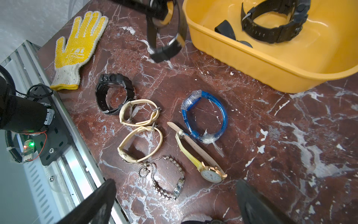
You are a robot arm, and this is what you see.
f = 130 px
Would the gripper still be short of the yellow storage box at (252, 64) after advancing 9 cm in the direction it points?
Yes.
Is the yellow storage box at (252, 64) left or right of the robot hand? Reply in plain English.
Right, as far as I can tell.
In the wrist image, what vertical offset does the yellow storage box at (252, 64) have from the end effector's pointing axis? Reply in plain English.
Nudge it 6.5 cm up.
